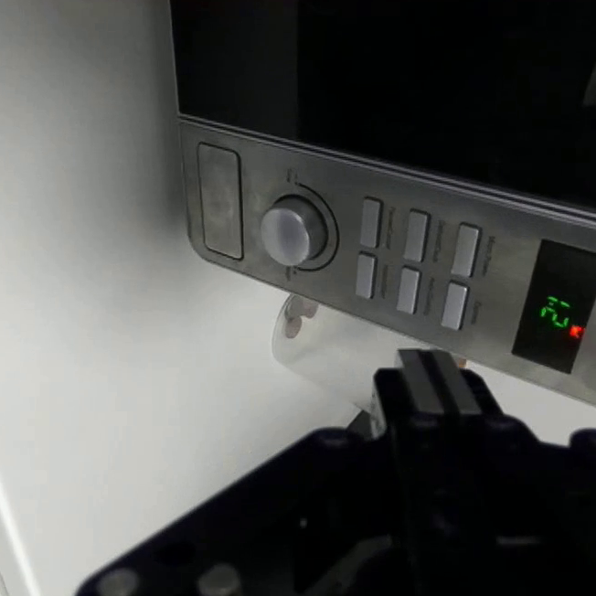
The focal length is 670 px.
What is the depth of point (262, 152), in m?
0.292
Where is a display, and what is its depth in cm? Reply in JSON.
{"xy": [570, 267], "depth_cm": 23.4}
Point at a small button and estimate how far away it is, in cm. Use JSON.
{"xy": [416, 228], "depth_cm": 26.2}
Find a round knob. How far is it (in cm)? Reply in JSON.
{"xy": [294, 232], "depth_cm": 28.9}
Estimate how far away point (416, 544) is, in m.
0.090
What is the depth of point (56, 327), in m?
0.306
